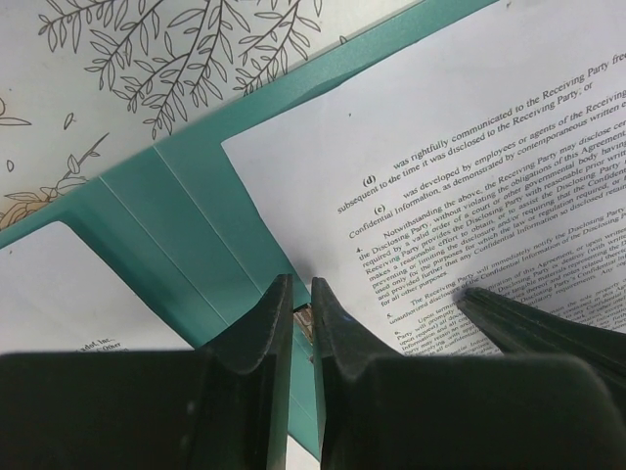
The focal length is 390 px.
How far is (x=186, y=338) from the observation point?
0.555ft

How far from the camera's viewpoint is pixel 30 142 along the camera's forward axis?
0.117 m

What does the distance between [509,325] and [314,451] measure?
0.151 m

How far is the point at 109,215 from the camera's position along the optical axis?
0.133 m

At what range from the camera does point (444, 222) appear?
0.154 metres

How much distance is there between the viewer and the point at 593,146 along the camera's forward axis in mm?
145

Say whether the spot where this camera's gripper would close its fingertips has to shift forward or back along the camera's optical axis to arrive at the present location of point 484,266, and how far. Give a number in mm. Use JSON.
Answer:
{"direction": "forward", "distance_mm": 21}

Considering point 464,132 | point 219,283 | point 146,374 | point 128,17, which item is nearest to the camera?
point 146,374

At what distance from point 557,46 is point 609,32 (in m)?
0.017

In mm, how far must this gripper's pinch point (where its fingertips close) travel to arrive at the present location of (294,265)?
10

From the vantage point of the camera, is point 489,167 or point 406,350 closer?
point 489,167

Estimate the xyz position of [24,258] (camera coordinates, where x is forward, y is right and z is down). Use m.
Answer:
(0.137, -0.101, 0.007)

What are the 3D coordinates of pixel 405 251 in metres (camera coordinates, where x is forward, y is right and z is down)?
(0.159, 0.041, 0.005)

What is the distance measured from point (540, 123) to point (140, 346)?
183 millimetres

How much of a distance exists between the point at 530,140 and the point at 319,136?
0.259 feet

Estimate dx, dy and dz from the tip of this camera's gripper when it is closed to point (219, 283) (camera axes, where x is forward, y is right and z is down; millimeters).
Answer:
(6, -33, 0)

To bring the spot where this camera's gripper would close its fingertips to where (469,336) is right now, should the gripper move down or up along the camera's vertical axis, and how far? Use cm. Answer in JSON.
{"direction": "down", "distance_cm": 3.2}

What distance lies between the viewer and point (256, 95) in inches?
4.67

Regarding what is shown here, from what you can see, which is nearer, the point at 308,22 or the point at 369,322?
the point at 308,22

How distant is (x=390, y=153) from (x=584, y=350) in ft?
0.313

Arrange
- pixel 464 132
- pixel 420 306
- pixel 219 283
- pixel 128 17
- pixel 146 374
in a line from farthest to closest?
pixel 420 306 > pixel 219 283 > pixel 464 132 > pixel 128 17 > pixel 146 374

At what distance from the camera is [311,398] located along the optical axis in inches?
8.07

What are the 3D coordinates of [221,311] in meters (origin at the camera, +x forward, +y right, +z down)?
(0.163, -0.036, 0.031)

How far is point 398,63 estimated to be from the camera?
11.8cm

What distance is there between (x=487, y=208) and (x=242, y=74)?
0.349 feet

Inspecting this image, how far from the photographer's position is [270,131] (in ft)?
0.409

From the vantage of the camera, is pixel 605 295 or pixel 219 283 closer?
pixel 219 283
